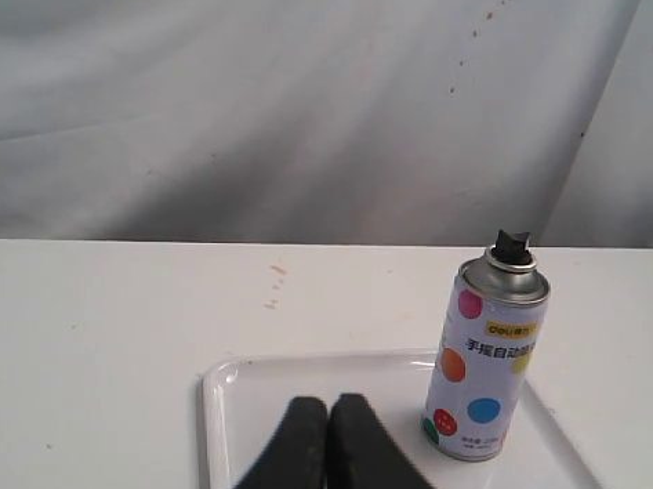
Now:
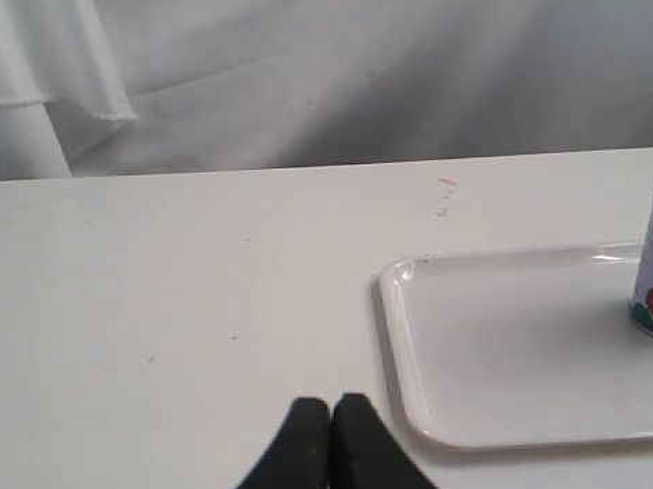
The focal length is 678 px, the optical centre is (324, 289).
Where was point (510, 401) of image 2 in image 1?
out of view
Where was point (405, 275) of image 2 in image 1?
[228, 378]
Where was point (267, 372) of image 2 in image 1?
[80, 487]
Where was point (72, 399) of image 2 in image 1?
out of view
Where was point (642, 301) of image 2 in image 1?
[430, 418]
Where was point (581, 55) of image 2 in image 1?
[405, 154]
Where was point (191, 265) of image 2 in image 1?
[9, 356]
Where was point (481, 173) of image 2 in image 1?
[310, 263]
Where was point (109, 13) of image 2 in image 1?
out of view
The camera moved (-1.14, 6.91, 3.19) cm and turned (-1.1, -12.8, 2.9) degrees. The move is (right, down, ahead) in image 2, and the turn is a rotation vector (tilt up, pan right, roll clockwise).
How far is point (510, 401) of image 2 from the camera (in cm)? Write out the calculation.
Same point in image 1: out of view, so can't triangulate
Depth ≈ 39.0 cm
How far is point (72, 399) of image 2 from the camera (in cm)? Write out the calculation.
Same point in image 1: out of view, so can't triangulate
Depth ≈ 41.5 cm
